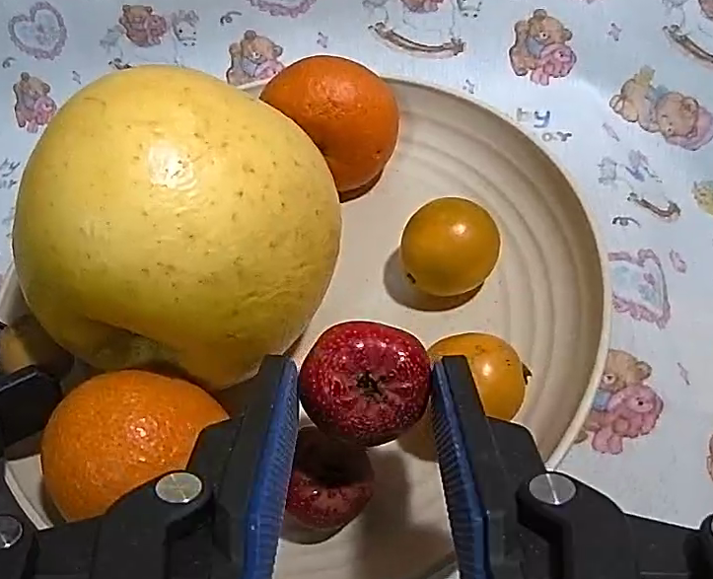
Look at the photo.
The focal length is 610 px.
What is the true 3D distance from the point at (x=171, y=558) to the big yellow pomelo at (x=177, y=223), in cm? Tell me briefly. Answer: 6.9 centimetres or so.
Find the distance between the cream ribbed bowl at (x=561, y=242) and the dark red fruit at (x=364, y=380). [cm] Tell me briefly. Answer: It comes to 9.0 centimetres.
The cream ribbed bowl at (x=561, y=242) is how far from the camera, in cm? Tell me briefly. Answer: Roughly 17.7 centimetres from the viewpoint.
Is the separation between the big yellow pomelo at (x=177, y=223) and the camera under 20 centimetres? Answer yes or no. Answer: Yes.
